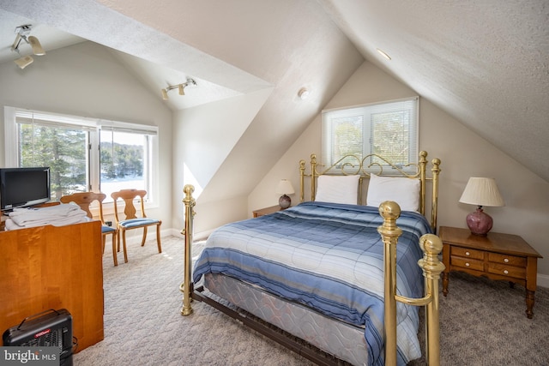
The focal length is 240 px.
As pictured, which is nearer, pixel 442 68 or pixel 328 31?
pixel 442 68

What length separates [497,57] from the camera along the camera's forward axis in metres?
1.14

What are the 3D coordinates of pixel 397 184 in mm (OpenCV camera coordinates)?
(1525, 21, 3021)

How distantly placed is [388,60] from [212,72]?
6.15ft

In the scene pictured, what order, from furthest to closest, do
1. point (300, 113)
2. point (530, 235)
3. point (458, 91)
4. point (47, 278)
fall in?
point (300, 113)
point (530, 235)
point (458, 91)
point (47, 278)

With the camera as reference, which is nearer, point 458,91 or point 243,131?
point 458,91

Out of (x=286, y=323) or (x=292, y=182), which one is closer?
(x=286, y=323)

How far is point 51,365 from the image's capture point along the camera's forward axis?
1.36 m

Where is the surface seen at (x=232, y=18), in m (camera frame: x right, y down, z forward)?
(-0.34, -1.31, 1.94)

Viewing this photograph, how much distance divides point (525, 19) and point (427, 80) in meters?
1.65

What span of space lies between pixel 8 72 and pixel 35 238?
237 centimetres

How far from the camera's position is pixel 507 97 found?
1449mm

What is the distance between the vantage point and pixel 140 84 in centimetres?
384

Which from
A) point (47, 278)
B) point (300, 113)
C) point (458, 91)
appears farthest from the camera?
point (300, 113)

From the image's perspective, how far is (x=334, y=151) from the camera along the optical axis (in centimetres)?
391

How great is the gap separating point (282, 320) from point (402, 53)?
232 centimetres

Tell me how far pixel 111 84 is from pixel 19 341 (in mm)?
3311

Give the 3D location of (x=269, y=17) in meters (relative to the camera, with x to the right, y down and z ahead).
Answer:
(-0.04, -1.44, 2.13)

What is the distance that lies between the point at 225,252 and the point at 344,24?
2.52 metres

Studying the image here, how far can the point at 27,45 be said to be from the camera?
2.39m

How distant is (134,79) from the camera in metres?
3.76

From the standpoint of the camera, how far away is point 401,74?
276 centimetres

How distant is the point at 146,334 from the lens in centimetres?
185
